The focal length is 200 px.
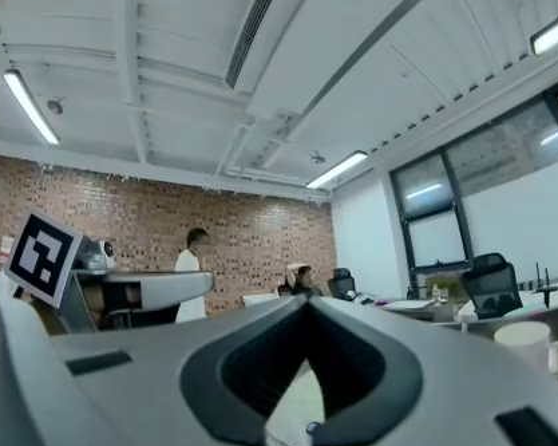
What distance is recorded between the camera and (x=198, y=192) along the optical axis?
345.9 centimetres

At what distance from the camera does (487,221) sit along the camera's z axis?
184.0 centimetres

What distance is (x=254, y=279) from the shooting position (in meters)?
3.436

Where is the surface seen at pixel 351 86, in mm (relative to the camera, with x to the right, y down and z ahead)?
(749, -1457, 1770)

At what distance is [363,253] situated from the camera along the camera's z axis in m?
3.355

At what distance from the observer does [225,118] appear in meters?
2.287

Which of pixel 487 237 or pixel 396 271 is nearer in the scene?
pixel 487 237

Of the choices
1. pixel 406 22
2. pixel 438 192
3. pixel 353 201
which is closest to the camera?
pixel 406 22

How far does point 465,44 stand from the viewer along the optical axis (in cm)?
101.5

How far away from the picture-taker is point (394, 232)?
9.467 ft

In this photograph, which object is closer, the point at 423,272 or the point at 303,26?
the point at 303,26

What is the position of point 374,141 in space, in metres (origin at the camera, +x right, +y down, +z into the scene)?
(1.481, -1.266, 2.775)

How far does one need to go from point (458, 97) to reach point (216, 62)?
2999 mm

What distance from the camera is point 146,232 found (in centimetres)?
303.0

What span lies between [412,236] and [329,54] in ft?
9.547

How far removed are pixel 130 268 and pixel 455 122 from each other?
206.51 inches

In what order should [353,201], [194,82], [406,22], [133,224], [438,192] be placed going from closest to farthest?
[406,22], [194,82], [438,192], [133,224], [353,201]

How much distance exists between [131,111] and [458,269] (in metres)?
4.633

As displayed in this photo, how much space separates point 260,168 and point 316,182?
3.402 feet

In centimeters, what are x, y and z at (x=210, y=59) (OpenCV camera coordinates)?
(-70.6, -150.6, 153.3)

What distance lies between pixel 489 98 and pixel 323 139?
2.364 meters

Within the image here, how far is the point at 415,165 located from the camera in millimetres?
2812

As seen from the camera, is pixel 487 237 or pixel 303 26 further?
pixel 487 237
